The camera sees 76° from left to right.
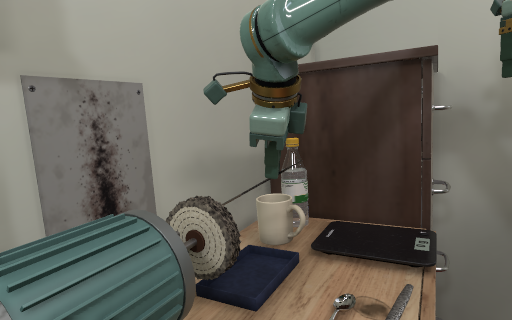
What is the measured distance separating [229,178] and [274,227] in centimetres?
15.8

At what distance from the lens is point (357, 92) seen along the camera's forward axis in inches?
31.26

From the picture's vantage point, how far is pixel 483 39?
1.025 metres

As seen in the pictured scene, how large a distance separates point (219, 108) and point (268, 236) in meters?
0.298

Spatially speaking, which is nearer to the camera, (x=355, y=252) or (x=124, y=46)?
(x=124, y=46)

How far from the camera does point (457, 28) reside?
1.052 meters

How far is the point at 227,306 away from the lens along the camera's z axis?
490mm

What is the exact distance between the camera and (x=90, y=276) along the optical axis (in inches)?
8.93

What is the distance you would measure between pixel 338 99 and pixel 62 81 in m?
0.604

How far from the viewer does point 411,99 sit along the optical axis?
2.430ft

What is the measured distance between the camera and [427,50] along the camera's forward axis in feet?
2.301

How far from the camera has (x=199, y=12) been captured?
0.663m

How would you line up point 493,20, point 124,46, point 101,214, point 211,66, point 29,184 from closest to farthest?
point 29,184
point 101,214
point 124,46
point 211,66
point 493,20

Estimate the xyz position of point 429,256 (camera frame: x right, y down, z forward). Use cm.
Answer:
(29.9, 16.6, 56.8)

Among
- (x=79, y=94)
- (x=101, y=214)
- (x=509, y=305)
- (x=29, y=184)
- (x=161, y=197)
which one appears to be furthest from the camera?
(x=509, y=305)

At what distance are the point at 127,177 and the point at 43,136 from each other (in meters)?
0.136

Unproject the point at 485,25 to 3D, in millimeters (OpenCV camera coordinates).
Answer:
(709, -416, 1017)

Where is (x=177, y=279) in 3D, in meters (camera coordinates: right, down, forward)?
(-0.068, 0.103, 0.283)

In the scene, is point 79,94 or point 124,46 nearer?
point 79,94

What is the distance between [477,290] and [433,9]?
0.963 metres

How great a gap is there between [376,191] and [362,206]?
53 mm

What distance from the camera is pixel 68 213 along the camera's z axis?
0.429 meters
